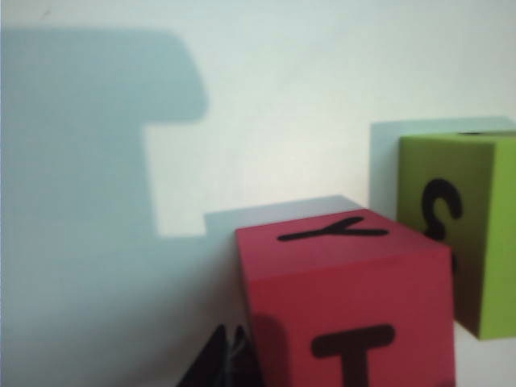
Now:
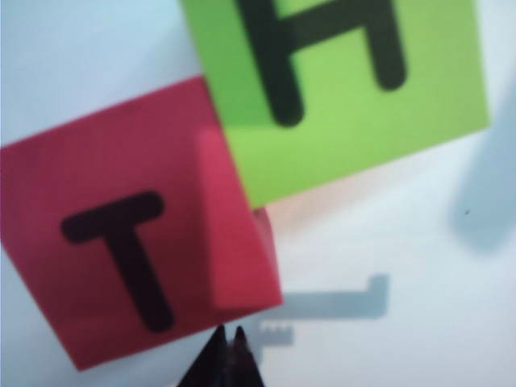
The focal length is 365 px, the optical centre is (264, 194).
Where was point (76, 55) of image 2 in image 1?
[293, 167]
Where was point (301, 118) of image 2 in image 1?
out of view
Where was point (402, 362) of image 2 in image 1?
out of view
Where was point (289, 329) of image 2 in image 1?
out of view
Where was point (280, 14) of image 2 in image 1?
out of view
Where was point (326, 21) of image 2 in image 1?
out of view
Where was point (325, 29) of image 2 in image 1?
out of view
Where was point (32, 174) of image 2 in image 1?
[347, 296]
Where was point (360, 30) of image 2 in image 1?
out of view
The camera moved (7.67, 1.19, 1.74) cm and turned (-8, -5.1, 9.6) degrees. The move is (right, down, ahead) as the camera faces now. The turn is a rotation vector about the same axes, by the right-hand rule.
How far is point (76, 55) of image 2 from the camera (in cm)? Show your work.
Same point in image 1: (293, 167)
Lens distortion: small
With the camera's turn undone = (293, 167) rotated by (8, 5.1, -9.6) degrees = (317, 107)
Shift in x = 317 - 76 = 241 px
Pixels from centre = 317 - 264 = 53 px
Depth = (focal length · move right - pixels from centre · move ahead) / shift = (365 · 7.67 - 53 · 1.74) / 241 = (2799.55 - 92.22) / 241 = 2707.33 / 241 = 11.2 cm
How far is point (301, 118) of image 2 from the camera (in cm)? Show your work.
Same point in image 1: out of view, so can't triangulate
Depth by eye ≈ 7.3 cm
